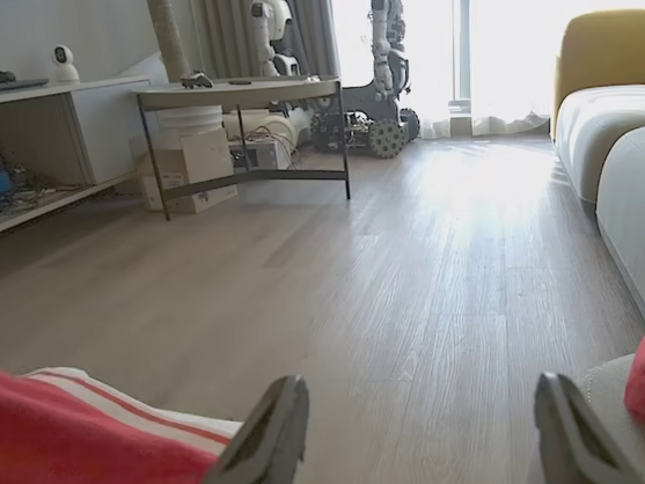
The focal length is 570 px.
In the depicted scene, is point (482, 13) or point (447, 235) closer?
point (447, 235)

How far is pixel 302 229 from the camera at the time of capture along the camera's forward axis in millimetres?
2154

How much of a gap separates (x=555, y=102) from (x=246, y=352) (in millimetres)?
2176

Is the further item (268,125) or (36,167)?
(268,125)

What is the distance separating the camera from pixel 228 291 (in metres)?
1.658

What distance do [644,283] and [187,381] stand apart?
932 millimetres

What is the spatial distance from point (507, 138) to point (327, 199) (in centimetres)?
166.2

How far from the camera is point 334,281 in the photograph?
163.6 cm

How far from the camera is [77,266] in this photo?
79.46 inches

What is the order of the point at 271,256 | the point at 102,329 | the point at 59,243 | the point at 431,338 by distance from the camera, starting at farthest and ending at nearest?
1. the point at 59,243
2. the point at 271,256
3. the point at 102,329
4. the point at 431,338

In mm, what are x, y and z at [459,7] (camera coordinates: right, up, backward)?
(866, 1475, -3702)

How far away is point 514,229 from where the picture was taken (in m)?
1.893

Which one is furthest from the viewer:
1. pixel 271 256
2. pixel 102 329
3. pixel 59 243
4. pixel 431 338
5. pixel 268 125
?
pixel 268 125

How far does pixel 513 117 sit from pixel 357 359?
2.999 metres

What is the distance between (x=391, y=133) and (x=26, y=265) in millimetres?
2002

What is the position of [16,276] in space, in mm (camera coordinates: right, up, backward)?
(-957, -116, -1992)

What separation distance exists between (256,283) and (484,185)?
4.198 feet

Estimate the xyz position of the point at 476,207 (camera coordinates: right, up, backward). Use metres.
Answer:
(0.594, 0.133, -2.197)

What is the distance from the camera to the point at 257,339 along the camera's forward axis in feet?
4.413

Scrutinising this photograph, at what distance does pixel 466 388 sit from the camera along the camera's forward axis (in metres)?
1.035

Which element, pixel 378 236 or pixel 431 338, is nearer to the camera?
pixel 431 338

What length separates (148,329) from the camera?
4.832ft

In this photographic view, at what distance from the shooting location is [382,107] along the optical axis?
133.05 inches
